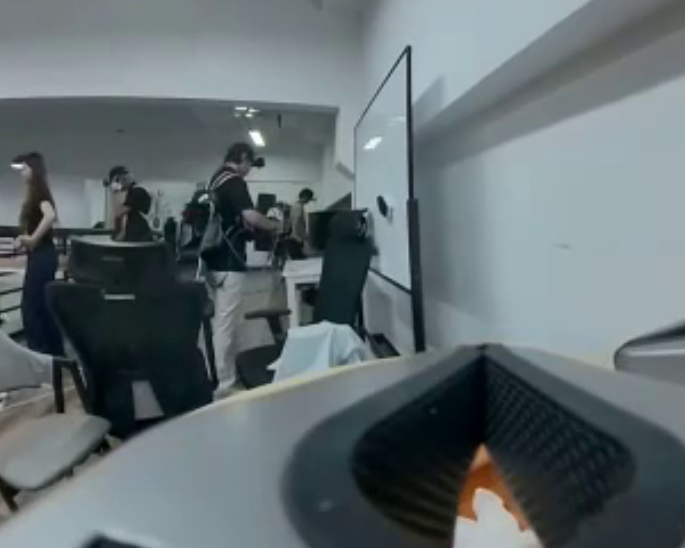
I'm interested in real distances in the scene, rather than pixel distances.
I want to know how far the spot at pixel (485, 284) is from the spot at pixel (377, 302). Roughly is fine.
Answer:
1922 millimeters
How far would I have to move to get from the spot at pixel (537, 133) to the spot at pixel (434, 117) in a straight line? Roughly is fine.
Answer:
485 millimeters
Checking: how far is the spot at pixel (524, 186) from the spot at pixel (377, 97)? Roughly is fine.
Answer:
952 millimeters
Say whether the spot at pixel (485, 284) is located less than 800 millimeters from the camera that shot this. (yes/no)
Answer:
no
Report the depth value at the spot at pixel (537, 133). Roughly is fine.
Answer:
813 millimeters
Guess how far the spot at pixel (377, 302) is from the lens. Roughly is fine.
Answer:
3135 millimeters
